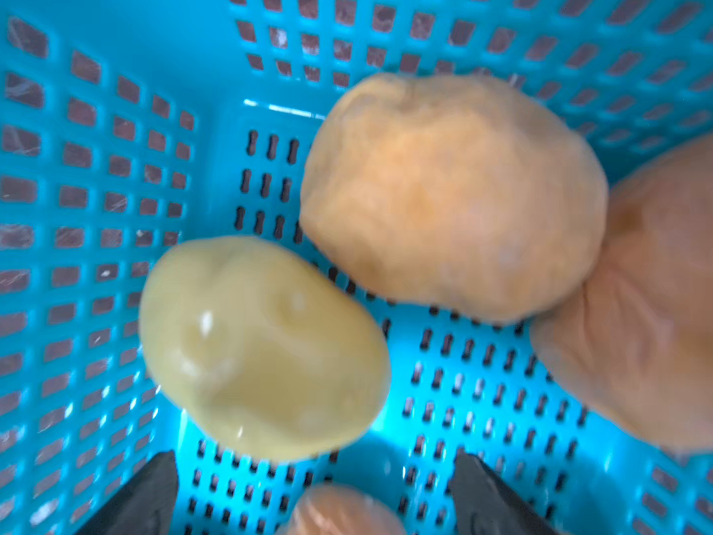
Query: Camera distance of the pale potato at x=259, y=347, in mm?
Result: 99 millimeters.
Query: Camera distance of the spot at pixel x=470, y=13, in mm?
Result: 90 millimeters.
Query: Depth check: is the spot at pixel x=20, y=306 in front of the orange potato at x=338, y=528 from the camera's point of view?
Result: Yes.
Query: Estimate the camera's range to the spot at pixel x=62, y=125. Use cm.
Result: 7.7 centimeters.
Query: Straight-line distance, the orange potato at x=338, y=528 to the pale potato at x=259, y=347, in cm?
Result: 8.0 centimeters.
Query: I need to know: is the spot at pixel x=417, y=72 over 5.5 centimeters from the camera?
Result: Yes.
